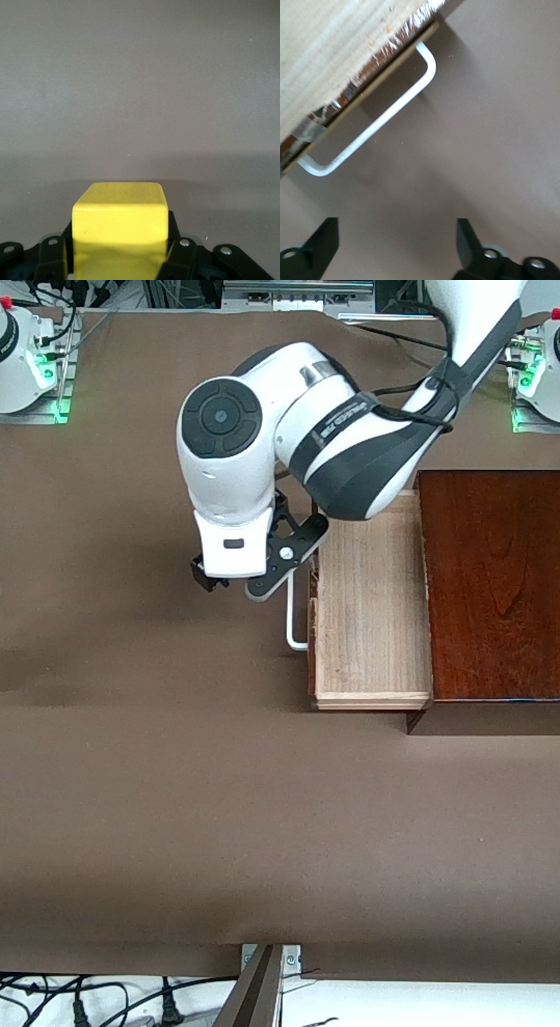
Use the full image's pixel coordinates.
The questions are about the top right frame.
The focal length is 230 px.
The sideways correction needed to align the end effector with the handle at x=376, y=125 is 2 centimetres to the left.
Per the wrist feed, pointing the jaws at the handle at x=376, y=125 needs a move up.
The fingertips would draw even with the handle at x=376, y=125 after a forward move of 6 centimetres.
